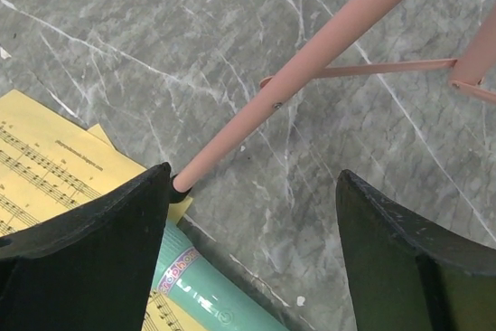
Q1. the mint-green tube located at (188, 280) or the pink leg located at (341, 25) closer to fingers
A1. The pink leg

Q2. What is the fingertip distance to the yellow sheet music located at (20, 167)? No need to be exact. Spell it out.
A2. Two hundred sixty-four millimetres

